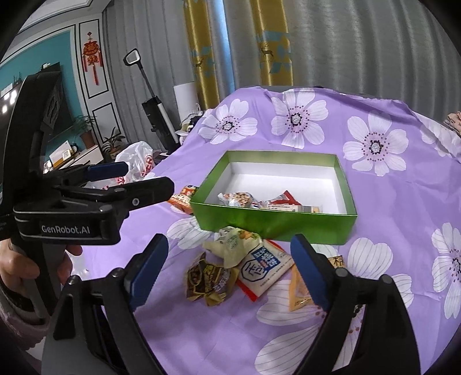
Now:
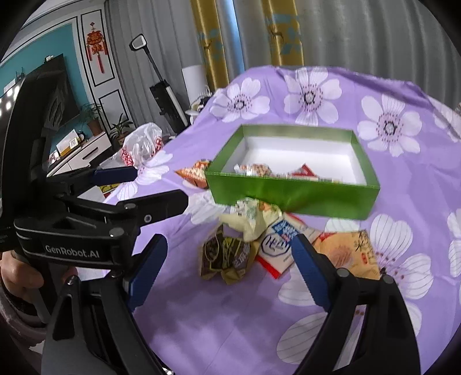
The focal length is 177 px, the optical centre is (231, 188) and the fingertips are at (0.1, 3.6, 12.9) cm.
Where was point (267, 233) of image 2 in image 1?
[247, 259]
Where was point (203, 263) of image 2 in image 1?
[188, 287]
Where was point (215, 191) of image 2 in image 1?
[200, 219]
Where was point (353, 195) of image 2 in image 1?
[332, 221]
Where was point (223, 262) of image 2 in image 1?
[205, 287]
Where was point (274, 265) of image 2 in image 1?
[252, 289]
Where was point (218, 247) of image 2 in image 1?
[200, 273]
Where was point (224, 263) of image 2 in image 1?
[206, 288]
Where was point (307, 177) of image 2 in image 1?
[287, 205]
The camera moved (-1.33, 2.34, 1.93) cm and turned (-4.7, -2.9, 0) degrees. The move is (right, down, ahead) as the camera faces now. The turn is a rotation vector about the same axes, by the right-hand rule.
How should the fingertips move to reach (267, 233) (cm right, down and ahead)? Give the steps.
Match in image 1: (247, 259)
Lens distortion: small
With the camera's turn undone = (247, 259) rotated by (4.7, 2.9, 0) degrees = (255, 243)
Parallax in x = 255 - 267 = -12 px
Pixels from centre = 255 - 231 = 24 px
Depth = (focal length × move right - pixels from centre × move ahead) / parallax = (177 × (-1.33) - 24 × 1.93) / (-12) = (-235.41 - 46.32) / (-12) = -281.73 / (-12) = 23.5 cm
Right of the camera ≈ 4.9 cm
Down from the camera ≈ 6.1 cm
Offset = (right, down, depth) - fingertips = (4.9, 6.1, 23.5) - (0.1, 3.6, 12.9) = (4.8, 2.5, 10.6) cm
Would the fingertips close on that exact spot? no
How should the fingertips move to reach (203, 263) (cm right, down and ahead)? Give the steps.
Match in image 1: (188, 287)
Lens distortion: too large to triangulate
Estimated depth ≈ 19.9 cm
Right of the camera ≈ -3.4 cm
Down from the camera ≈ 9.1 cm
Offset = (right, down, depth) - fingertips = (-3.4, 9.1, 19.9) - (0.1, 3.6, 12.9) = (-3.5, 5.5, 7.0) cm
Would the fingertips close on that exact spot? no
